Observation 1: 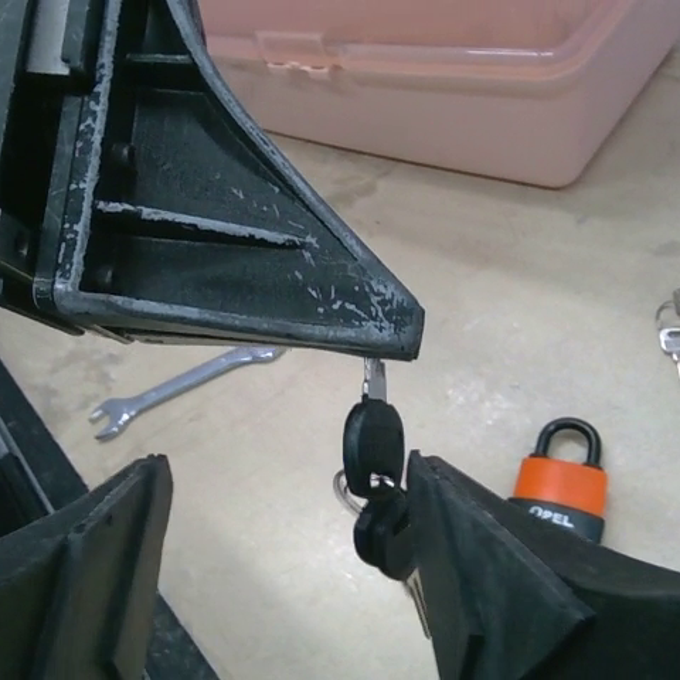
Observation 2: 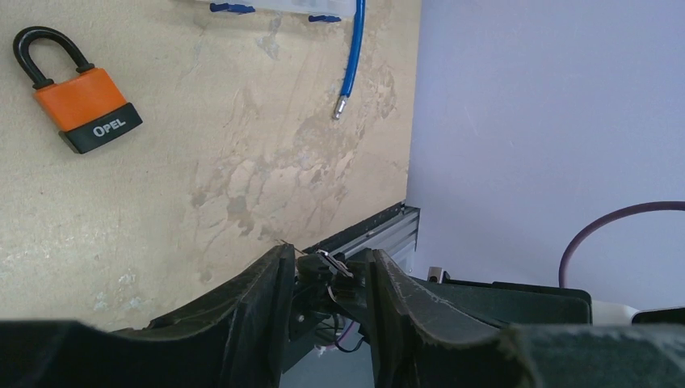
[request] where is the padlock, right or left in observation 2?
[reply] Left
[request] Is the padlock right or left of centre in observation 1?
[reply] Right
